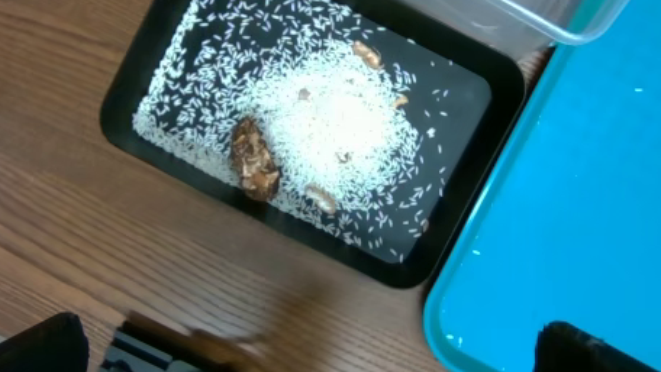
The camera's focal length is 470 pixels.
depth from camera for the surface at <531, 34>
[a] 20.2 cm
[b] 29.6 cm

[b] 29.6 cm

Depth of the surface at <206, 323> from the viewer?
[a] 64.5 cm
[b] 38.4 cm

[b] 38.4 cm

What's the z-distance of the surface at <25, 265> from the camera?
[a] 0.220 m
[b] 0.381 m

[b] 0.381 m

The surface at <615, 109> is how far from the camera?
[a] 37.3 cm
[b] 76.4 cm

[a] 37.3 cm

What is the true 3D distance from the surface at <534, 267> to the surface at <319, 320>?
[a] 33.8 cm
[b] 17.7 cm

[b] 17.7 cm

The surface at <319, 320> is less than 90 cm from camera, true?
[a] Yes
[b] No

[a] Yes

